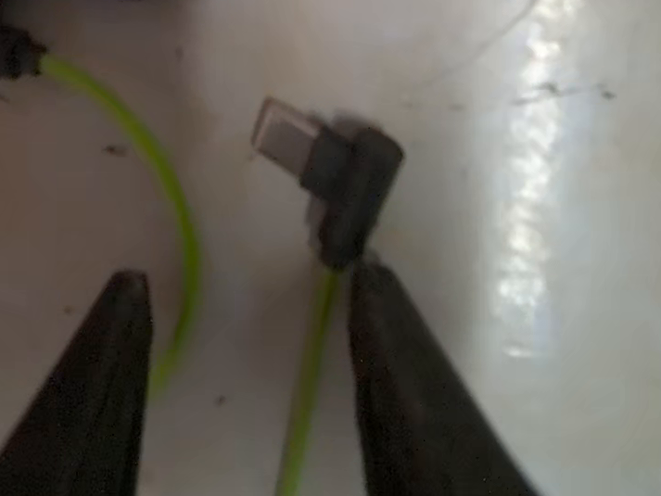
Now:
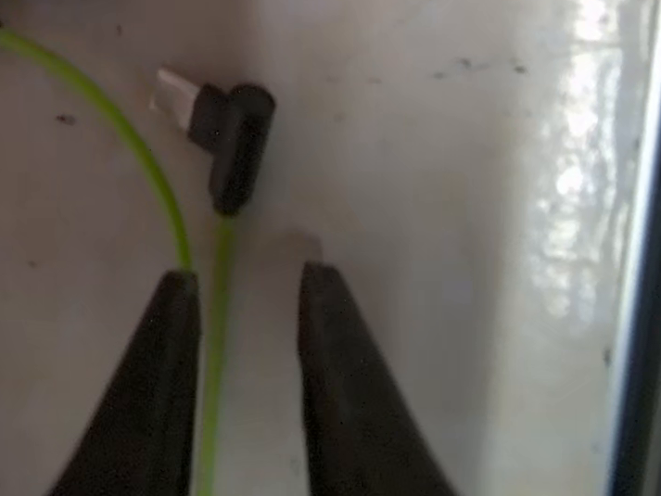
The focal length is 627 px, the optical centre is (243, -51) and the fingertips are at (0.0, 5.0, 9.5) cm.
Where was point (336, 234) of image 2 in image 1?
[413, 268]
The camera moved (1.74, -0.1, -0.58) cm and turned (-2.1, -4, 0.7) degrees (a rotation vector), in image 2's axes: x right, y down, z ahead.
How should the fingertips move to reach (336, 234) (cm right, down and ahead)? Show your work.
Same point in image 1: (413, 268)
Lens distortion: small
Corrected for the turn = (413, 268) rotated by (2.1, 4, -0.7) degrees = (461, 244)
Disparity in x = 461 − 336 = 125 px
Pixels from centre = 461 − 243 = 218 px
Depth = (focal length × move right − pixels from centre × move ahead) ÷ disparity = (627 × 1.74 − 218 × (-0.58)) ÷ 125 = (1090.98 − (-126.44)) ÷ 125 = 1217.42 ÷ 125 = 9.7 cm
Right of the camera ≈ 1.4 cm
Down from the camera ≈ 4.1 cm
Offset = (right, down, depth) − fingertips = (1.4, 4.1, 9.7) − (0.0, 5.0, 9.5) = (1.4, -0.9, 0.2) cm
Is that point where the fingertips would close? maybe
